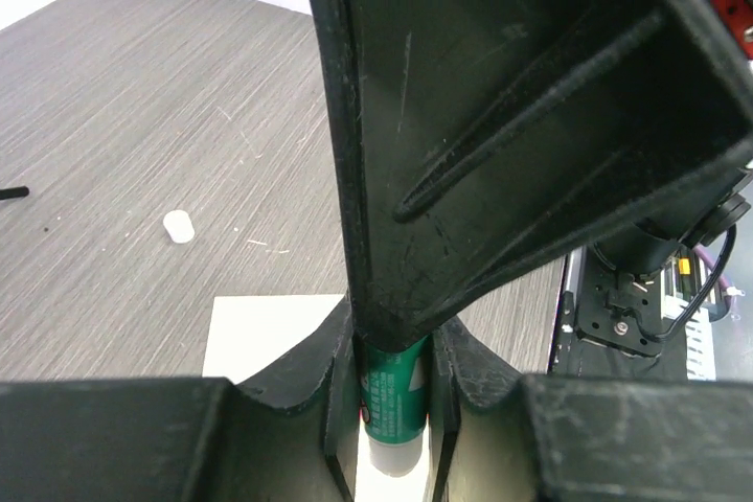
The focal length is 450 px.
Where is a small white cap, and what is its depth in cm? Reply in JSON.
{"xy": [177, 220], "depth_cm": 37.6}
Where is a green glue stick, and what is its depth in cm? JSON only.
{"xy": [392, 371], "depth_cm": 11.0}
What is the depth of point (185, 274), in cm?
37.2
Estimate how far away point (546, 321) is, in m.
0.38
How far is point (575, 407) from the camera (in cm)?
3.3
